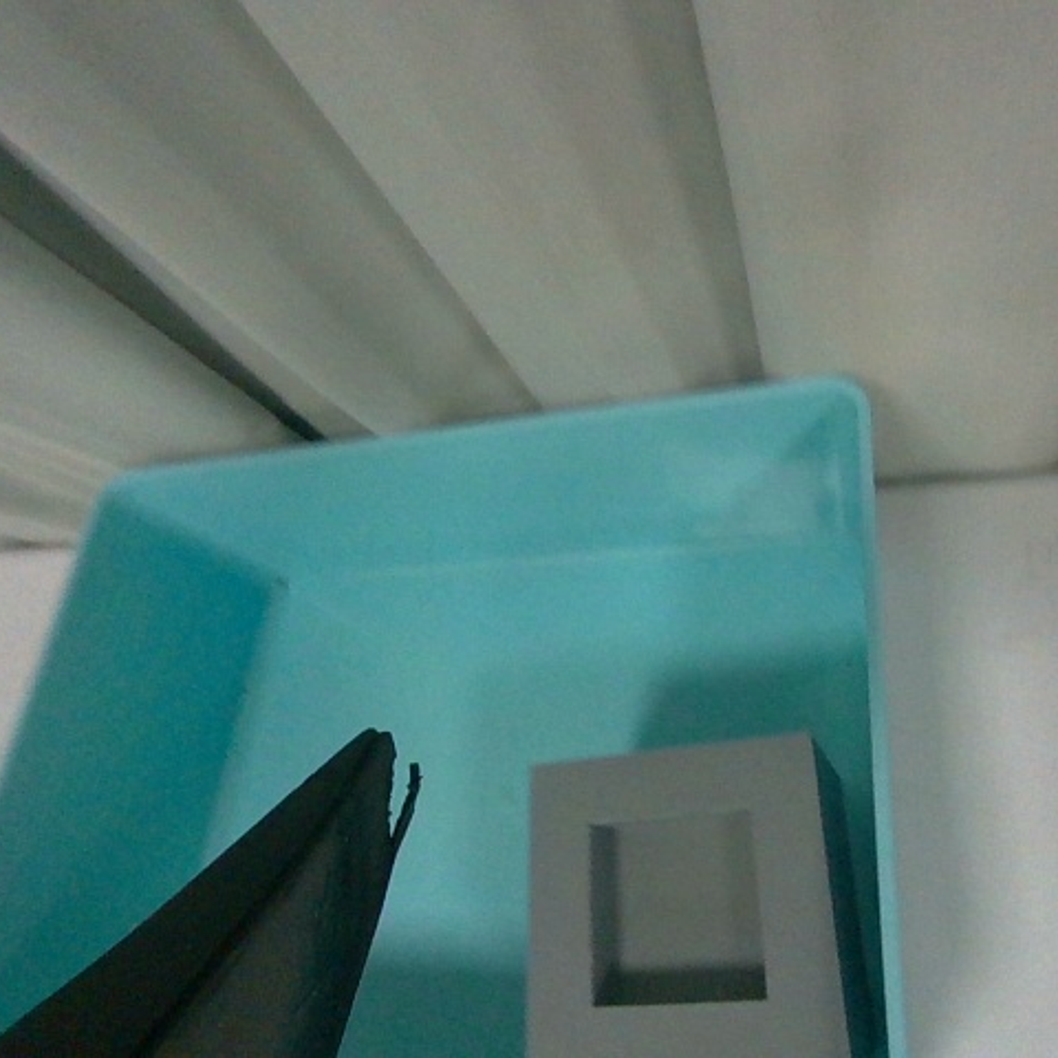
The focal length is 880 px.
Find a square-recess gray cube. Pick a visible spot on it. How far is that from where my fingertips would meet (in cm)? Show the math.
Where the fingertips would meet: at (712, 737), depth ~ 10.0 cm
Square-recess gray cube: at (682, 926), depth ~ 25.8 cm
Ahead = object depth - fingertip depth = 25.8 - 10.0 = 15.8 cm
Right of the fingertips ~ 0.4 cm
Down from the fingertips ~ 9.2 cm
Total distance = sqrt(ahead**2 + right**2 + down**2) = sqrt(15.8**2 + 0.4**2 + 9.2**2) = 18.3 cm
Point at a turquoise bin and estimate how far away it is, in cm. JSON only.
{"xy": [516, 594], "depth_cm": 40.7}
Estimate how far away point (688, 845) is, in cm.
26.7
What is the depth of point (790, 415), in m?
0.293
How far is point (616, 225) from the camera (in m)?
0.227
